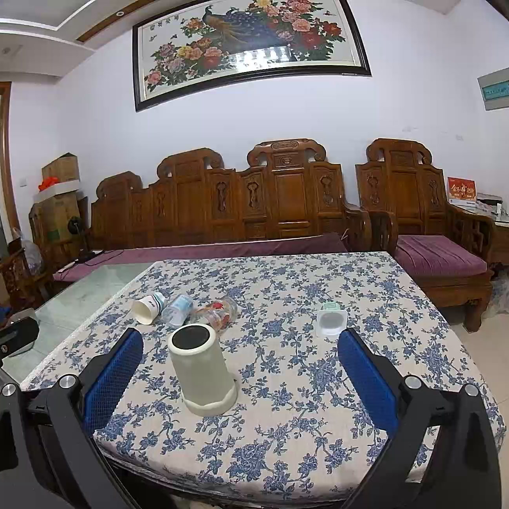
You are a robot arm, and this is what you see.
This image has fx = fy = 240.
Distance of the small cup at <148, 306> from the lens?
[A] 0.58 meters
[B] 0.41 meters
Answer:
A
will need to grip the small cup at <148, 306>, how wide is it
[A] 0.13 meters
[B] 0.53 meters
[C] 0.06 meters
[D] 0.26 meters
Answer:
C
